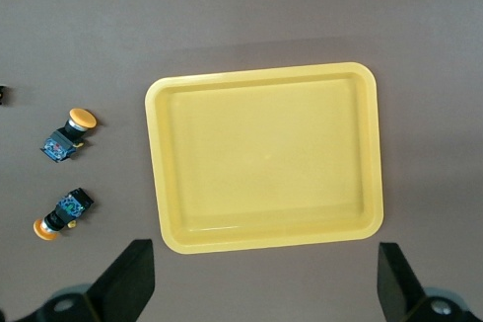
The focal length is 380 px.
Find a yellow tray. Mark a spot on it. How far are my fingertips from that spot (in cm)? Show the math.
Where the fingertips would meet: at (270, 250), depth ≈ 16.4 cm
Yellow tray: at (266, 157), depth ≈ 58.7 cm
Forward = object depth - fingertip depth = 58.7 - 16.4 = 42.3 cm
Right of the fingertips ≈ -3.3 cm
Down from the fingertips ≈ 1.1 cm
Straight-line distance = √(forward² + right² + down²) = √(42.3² + (-3.3)² + 1.1²) = 42.4 cm
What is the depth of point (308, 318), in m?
0.613
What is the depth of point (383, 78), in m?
0.578
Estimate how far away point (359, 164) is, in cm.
59.1
